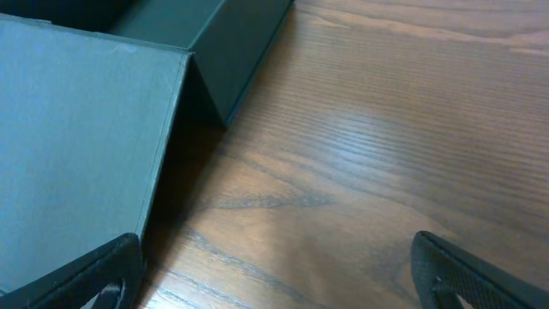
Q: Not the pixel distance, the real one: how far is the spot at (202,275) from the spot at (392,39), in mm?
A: Roughly 256 millimeters
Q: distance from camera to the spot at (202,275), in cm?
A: Roughly 17.7 centimeters
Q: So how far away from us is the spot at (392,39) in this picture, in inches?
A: Roughly 10.2 inches
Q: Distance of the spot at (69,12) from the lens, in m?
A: Roughly 0.274 meters
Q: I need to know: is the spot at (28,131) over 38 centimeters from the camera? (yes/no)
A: No
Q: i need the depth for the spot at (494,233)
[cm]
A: Roughly 17.0 centimeters
